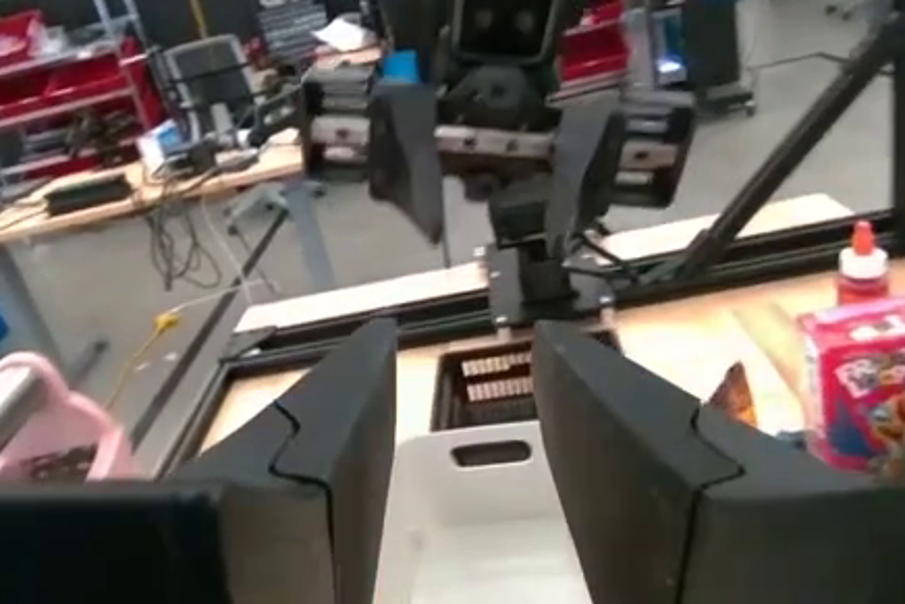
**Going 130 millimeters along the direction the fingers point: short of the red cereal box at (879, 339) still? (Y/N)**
Y

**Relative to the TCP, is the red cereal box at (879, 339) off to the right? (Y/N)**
Y

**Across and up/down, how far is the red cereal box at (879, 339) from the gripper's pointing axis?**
243 millimeters right / 117 millimeters down

